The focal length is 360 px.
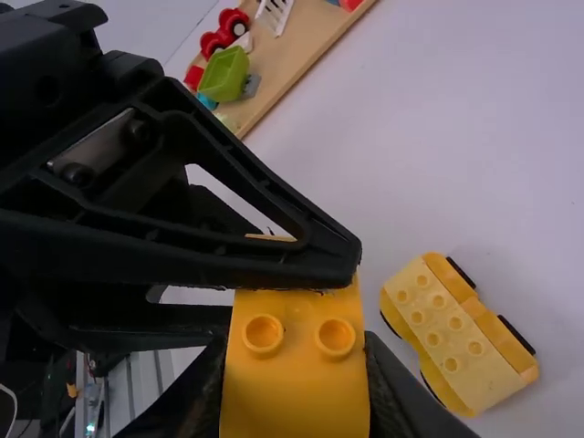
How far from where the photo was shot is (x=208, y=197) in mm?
139

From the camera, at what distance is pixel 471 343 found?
0.637ft

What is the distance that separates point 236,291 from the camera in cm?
8.9

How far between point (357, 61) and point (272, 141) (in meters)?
0.130

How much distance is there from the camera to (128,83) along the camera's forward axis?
0.098 metres

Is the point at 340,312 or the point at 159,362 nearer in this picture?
the point at 340,312

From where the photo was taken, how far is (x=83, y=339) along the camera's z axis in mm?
107

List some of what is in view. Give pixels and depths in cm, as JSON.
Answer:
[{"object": "yellow block assembly", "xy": [460, 332], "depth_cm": 19.9}]

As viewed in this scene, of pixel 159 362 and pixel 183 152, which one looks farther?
pixel 159 362

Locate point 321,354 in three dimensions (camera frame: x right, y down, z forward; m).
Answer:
(0.006, 0.029, 0.078)

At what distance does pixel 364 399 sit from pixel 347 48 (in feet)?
1.352

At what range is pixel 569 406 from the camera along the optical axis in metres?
0.192

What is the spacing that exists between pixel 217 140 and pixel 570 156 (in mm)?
245

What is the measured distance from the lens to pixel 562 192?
230 mm

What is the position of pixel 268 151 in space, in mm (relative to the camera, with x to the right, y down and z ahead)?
(-29, -85, 426)

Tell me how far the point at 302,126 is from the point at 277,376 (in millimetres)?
359

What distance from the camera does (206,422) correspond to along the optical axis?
6.9 centimetres

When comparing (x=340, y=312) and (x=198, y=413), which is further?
(x=340, y=312)
